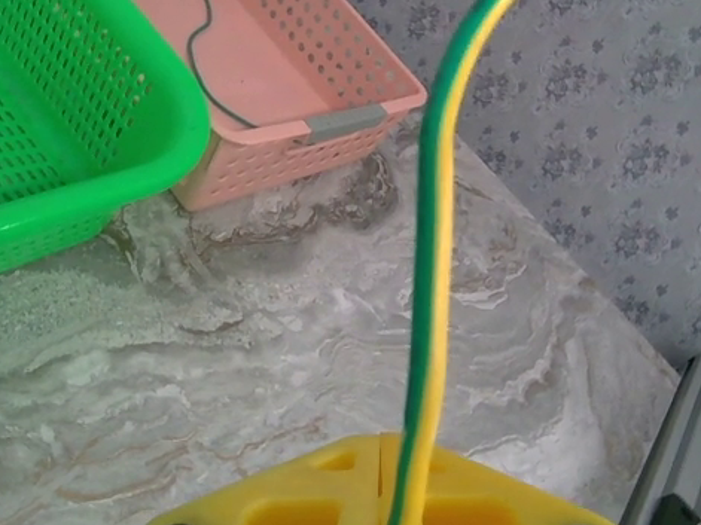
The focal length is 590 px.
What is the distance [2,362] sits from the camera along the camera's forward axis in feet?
0.94

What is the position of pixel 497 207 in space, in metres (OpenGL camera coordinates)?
(0.147, 0.055, -0.577)

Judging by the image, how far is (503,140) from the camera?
0.67 meters

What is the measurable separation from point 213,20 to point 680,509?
0.56m

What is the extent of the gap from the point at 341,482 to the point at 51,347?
271 mm

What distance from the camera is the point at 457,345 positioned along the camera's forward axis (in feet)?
1.44

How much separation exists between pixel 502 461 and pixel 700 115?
38.3cm

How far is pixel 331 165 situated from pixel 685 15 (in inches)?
13.98

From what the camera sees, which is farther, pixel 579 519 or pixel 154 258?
pixel 154 258

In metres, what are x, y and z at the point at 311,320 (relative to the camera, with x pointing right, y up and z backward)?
(-0.025, -0.038, -0.388)

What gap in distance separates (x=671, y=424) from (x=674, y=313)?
15.0cm

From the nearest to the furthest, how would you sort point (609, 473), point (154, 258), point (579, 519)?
1. point (579, 519)
2. point (154, 258)
3. point (609, 473)

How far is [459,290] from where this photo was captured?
0.48 meters

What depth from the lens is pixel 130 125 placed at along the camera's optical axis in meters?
0.34

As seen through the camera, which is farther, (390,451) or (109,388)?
(109,388)

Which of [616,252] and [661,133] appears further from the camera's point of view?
[616,252]

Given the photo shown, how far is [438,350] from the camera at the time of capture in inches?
2.05

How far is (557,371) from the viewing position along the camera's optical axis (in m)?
0.48

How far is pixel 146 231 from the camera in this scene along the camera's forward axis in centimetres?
36.6

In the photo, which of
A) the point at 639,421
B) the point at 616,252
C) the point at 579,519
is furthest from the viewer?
the point at 616,252

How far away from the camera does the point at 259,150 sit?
36.5cm

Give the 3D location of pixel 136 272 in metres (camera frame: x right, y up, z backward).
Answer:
(-0.126, -0.006, -0.347)

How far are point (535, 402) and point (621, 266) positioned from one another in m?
0.27
